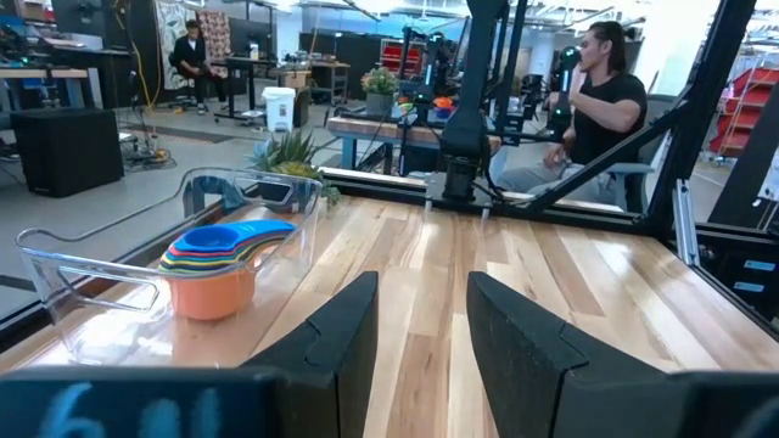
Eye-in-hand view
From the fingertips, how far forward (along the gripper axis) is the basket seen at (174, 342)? 0.197 metres
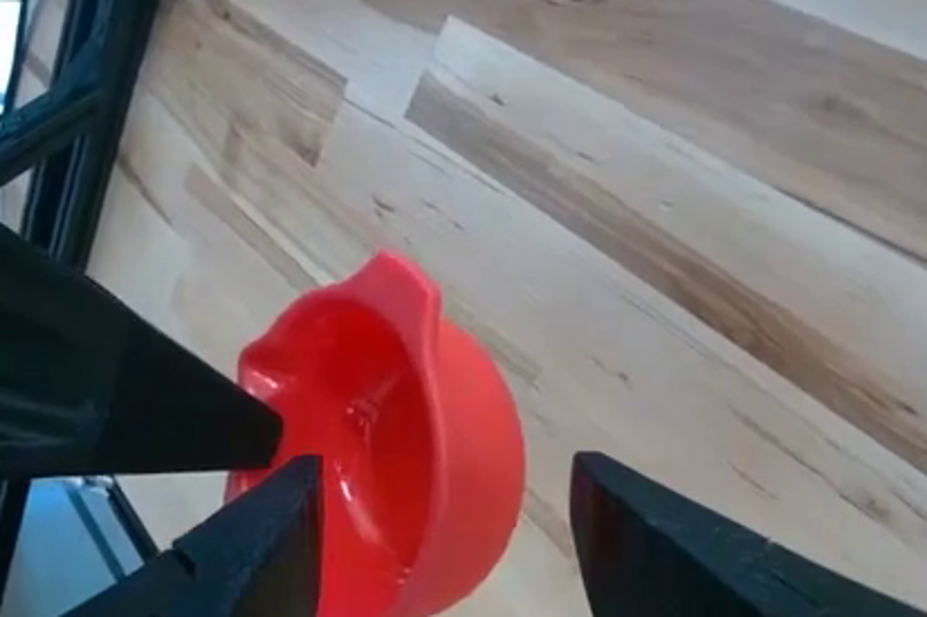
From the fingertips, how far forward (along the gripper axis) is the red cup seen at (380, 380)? 0.037 metres
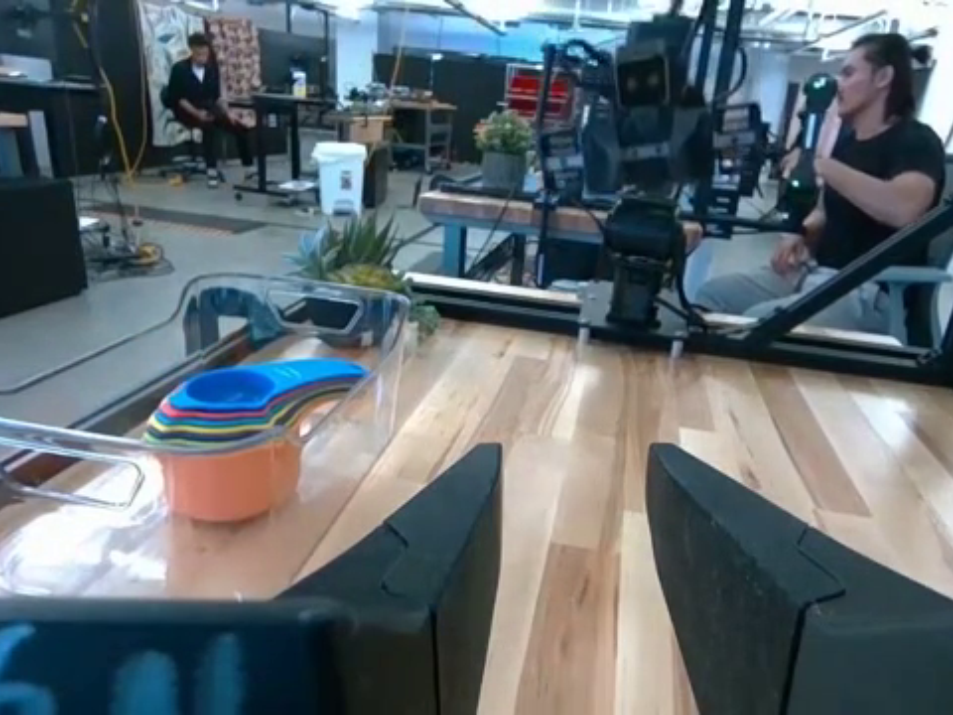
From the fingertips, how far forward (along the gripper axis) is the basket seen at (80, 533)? 0.212 metres
